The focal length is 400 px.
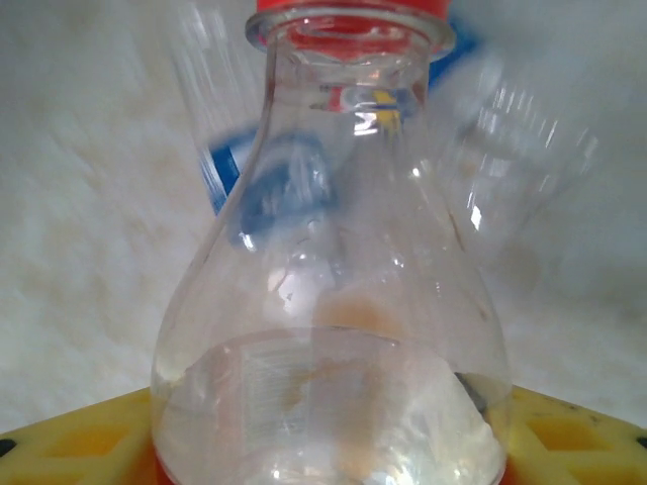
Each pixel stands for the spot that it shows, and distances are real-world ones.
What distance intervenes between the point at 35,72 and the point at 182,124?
20.6 cm

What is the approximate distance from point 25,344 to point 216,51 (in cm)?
28.4

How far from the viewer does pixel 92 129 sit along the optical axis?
329 millimetres

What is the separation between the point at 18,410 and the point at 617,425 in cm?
38.7

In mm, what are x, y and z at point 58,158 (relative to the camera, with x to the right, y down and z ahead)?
(-229, -77, 340)

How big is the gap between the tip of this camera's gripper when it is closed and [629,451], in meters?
0.057

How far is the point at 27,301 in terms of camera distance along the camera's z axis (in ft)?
1.064

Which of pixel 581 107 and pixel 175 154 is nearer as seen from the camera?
pixel 581 107

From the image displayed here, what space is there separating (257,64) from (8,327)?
1.012 ft

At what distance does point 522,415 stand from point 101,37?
41.6 centimetres

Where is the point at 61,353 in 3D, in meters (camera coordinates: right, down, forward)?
(-0.200, 0.081, 0.299)

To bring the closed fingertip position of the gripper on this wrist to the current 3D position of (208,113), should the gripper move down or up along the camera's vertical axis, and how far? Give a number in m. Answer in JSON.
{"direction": "up", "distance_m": 0.100}

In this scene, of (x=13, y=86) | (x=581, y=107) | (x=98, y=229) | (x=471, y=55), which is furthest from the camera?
(x=13, y=86)

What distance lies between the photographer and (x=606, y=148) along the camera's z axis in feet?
0.602

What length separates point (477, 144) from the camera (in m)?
0.206

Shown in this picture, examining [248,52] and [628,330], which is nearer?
[628,330]

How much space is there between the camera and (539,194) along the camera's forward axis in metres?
0.191

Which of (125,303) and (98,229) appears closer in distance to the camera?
(125,303)

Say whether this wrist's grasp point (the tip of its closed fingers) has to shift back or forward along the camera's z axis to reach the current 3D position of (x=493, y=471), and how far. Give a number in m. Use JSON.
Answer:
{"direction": "back", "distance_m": 0.024}

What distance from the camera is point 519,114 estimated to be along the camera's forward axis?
0.658 ft

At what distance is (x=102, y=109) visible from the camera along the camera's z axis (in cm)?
32.8

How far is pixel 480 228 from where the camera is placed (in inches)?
7.84

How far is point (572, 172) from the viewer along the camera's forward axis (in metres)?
0.187

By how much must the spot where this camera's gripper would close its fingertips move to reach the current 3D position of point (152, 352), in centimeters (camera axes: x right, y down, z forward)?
(-11.6, 3.6, 17.3)

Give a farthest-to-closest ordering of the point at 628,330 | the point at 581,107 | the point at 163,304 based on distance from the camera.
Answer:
the point at 163,304 → the point at 581,107 → the point at 628,330

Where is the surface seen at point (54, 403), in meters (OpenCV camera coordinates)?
(-0.201, 0.117, 0.293)

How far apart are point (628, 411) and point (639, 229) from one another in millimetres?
78
